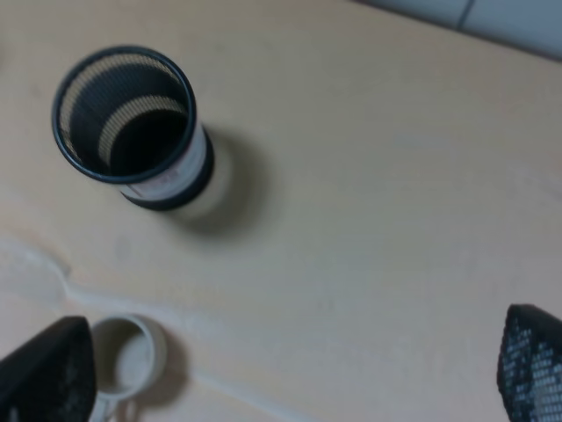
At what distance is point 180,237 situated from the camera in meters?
0.41

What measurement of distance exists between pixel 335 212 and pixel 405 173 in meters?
0.06

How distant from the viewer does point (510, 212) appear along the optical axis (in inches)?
16.17

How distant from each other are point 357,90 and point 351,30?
0.173ft

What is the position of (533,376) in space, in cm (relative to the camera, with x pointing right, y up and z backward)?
(4.7, -3.1, -10.0)

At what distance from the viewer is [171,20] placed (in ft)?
1.46

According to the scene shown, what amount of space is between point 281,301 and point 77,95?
0.20 meters

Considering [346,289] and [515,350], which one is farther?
[346,289]

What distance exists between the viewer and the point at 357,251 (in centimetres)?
40.7

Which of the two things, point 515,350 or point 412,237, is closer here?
point 515,350

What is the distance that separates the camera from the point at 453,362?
39.0 centimetres

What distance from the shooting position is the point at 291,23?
444 millimetres

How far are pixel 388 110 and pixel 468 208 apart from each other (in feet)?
0.33

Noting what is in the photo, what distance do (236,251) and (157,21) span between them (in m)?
0.20

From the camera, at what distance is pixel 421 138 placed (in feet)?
1.39

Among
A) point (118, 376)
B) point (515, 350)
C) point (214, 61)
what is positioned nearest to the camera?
point (515, 350)

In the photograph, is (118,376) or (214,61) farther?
(214,61)

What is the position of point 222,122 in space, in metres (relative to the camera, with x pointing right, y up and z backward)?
(-0.048, 0.071, -0.429)

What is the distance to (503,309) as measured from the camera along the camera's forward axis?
0.40 meters

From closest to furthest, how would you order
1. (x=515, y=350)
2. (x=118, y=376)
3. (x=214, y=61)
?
(x=515, y=350) < (x=118, y=376) < (x=214, y=61)

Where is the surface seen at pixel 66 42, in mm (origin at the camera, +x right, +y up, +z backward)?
(-178, 139, -444)

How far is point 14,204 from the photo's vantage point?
0.42 metres

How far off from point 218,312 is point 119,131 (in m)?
0.16
